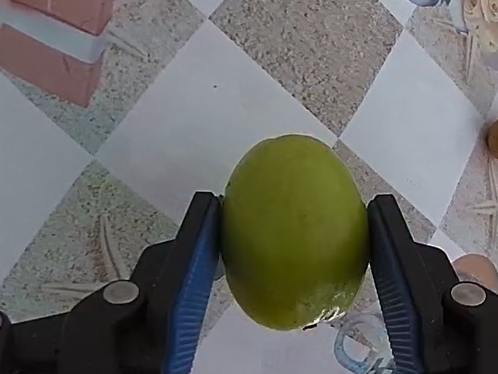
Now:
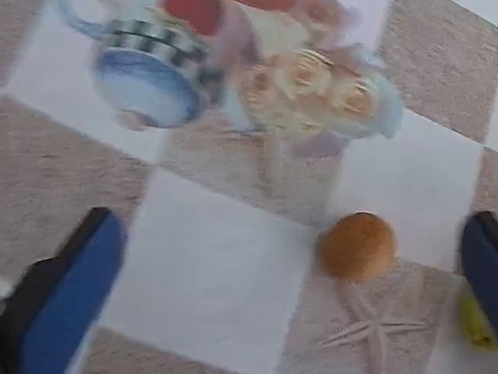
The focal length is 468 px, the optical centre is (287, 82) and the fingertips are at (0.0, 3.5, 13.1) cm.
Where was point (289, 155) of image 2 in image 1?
[478, 58]
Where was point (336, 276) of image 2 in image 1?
[490, 158]
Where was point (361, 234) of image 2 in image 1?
out of view
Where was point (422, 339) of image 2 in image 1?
out of view
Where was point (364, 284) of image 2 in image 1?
out of view
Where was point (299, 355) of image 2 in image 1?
[458, 212]
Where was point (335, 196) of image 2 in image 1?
[496, 100]
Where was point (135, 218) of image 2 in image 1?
[385, 60]
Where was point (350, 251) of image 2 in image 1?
out of view
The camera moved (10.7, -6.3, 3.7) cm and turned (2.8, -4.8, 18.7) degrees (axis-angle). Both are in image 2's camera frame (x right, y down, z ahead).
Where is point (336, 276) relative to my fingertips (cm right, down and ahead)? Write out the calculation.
Same point in image 1: (490, 158)
Lens distortion: too large to triangulate
Depth by eye ≈ 15.5 cm
Right of the camera ≈ 1.7 cm
Down from the camera ≈ 6.9 cm
From the fingertips = (right, down, depth) − fingertips = (1.7, 6.9, 15.5) − (0.0, 3.5, 13.1) = (1.7, 3.4, 2.4) cm
Between the fingers? no
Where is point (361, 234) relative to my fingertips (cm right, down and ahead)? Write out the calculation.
Same point in image 1: out of view, so can't triangulate
Depth by eye ≈ 15.4 cm
Right of the camera ≈ 2.6 cm
Down from the camera ≈ 5.2 cm
From the fingertips = (right, down, depth) − fingertips = (2.6, 5.2, 15.4) − (0.0, 3.5, 13.1) = (2.6, 1.7, 2.3) cm
Between the fingers? no
